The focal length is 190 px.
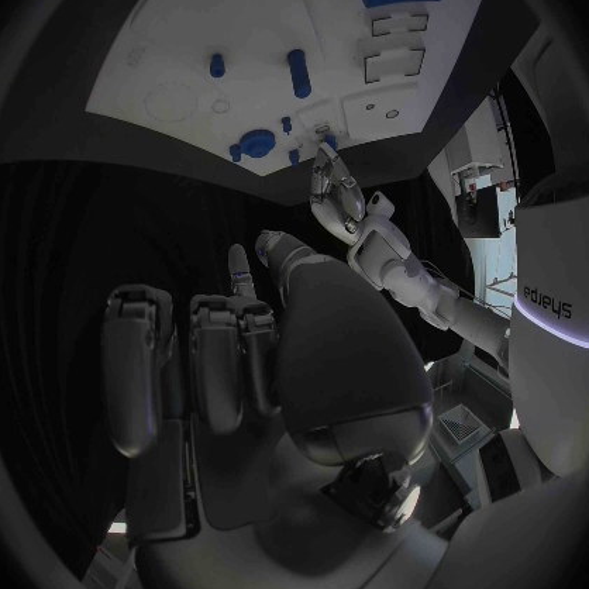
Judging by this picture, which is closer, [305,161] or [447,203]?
[305,161]

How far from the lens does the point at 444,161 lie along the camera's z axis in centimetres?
129.0

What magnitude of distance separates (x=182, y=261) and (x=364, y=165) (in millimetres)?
730

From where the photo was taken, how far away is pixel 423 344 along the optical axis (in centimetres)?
120.6

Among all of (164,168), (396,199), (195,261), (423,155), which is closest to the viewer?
(164,168)

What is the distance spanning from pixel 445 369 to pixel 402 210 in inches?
93.91

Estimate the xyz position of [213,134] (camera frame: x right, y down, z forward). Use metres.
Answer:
(-0.124, -0.195, 0.231)

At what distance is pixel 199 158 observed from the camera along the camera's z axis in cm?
28.3

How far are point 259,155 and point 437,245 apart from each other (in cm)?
147.5

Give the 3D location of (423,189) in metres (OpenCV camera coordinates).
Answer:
(1.057, -0.660, 1.233)

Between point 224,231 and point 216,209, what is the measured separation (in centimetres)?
9.5

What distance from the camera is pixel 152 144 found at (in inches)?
7.76

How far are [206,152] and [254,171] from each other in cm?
14.9

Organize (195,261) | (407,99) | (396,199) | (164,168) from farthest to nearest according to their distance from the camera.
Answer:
(396,199) → (195,261) → (164,168) → (407,99)

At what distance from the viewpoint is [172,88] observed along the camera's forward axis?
124 millimetres

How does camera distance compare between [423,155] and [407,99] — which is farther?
[423,155]

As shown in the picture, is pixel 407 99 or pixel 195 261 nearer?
pixel 407 99

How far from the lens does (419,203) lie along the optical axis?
1.22 m

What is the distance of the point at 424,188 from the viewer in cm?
122.6

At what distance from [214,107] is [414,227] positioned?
1.45m

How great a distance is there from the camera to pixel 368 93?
19.0 centimetres

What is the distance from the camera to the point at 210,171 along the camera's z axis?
1.139 feet

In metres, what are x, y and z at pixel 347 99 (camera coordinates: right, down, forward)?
(0.077, -0.217, 0.202)
